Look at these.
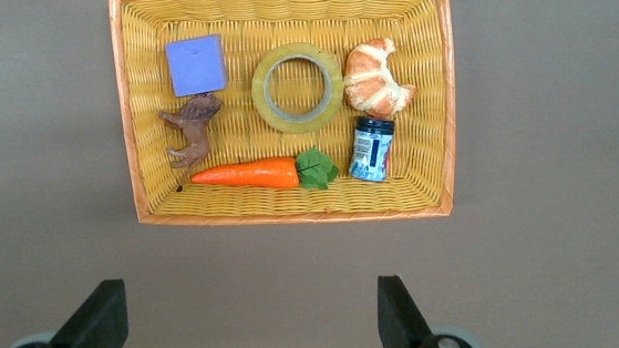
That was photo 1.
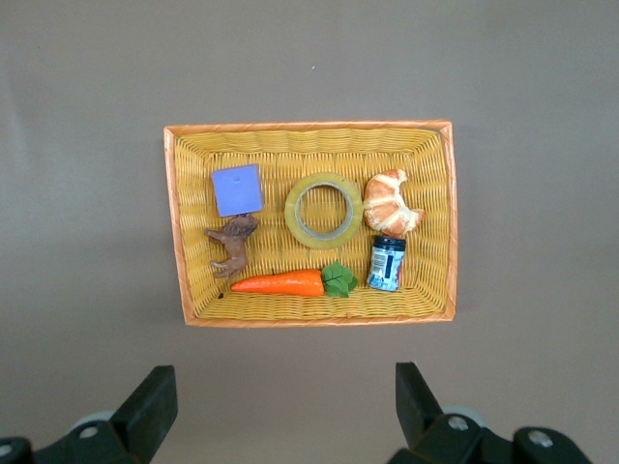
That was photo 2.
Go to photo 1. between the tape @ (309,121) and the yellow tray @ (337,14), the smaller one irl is the tape.
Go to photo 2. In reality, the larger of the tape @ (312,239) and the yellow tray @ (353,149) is the yellow tray.
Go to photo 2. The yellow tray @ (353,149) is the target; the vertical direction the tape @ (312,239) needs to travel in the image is up.
